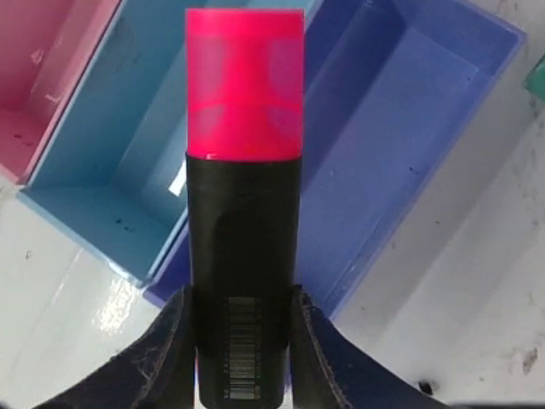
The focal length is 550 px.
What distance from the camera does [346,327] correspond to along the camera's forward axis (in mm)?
293

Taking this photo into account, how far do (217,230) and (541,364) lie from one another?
221 mm

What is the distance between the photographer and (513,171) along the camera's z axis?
271 millimetres

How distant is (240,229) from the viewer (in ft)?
0.408

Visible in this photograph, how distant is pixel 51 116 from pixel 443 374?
264mm

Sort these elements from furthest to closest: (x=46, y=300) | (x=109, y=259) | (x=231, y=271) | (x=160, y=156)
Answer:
(x=46, y=300)
(x=160, y=156)
(x=109, y=259)
(x=231, y=271)

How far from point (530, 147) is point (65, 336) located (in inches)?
11.14

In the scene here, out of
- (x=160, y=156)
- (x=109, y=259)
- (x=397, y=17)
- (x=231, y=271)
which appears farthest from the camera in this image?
(x=160, y=156)

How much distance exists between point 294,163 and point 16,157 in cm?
19.2

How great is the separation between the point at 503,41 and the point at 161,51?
0.162 meters

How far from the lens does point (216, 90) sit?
11.6cm

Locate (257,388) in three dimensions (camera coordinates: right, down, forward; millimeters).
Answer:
(-4, 48, 140)

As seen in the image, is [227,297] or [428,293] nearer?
[227,297]

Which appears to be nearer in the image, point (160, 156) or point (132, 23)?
point (132, 23)

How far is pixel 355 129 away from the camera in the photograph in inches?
11.20

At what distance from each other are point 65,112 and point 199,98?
0.147 metres

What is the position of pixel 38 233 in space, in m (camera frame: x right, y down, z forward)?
(-0.145, 0.018, 0.332)

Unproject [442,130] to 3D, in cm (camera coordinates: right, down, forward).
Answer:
(8.3, -3.6, 27.3)

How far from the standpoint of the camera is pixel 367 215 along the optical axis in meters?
0.285

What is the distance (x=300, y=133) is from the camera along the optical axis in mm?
124

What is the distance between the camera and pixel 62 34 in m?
0.318

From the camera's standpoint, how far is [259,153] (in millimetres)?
119

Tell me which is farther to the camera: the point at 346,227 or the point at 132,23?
the point at 346,227
